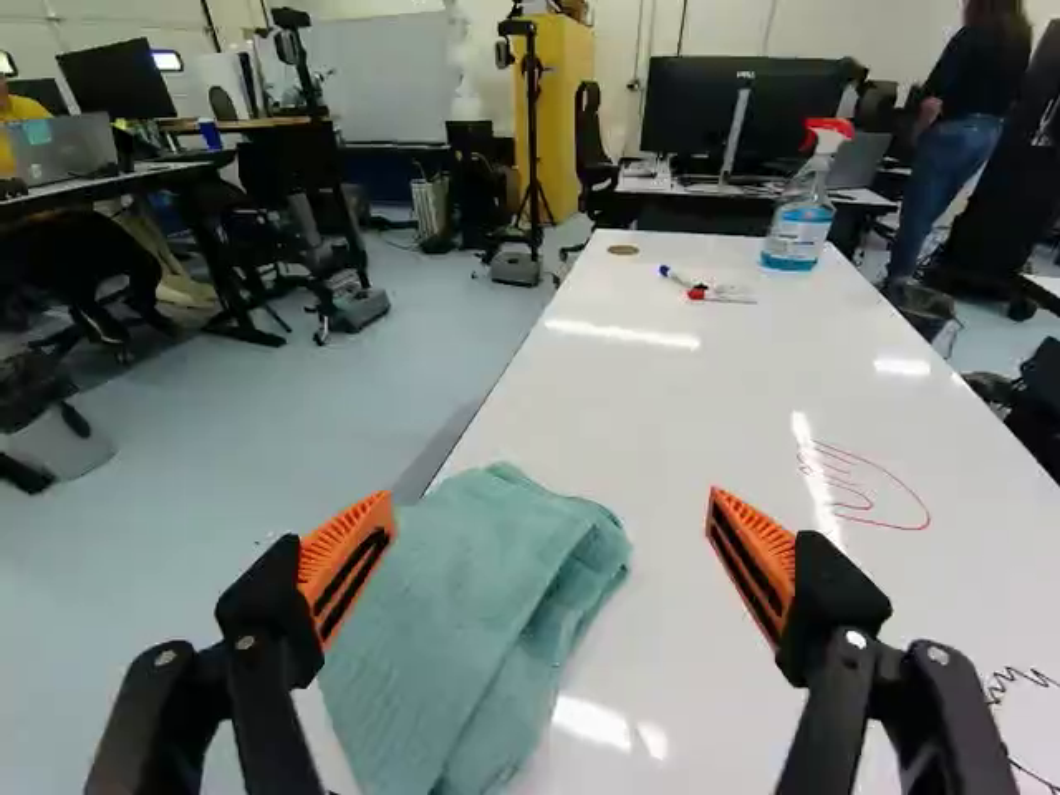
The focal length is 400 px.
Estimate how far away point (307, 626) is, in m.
0.117
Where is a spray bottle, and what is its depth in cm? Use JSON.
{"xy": [800, 227], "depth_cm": 79.2}
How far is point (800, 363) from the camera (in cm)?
55.2
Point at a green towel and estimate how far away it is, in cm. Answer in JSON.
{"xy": [439, 679], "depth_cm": 20.6}
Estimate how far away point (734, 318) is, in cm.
66.3
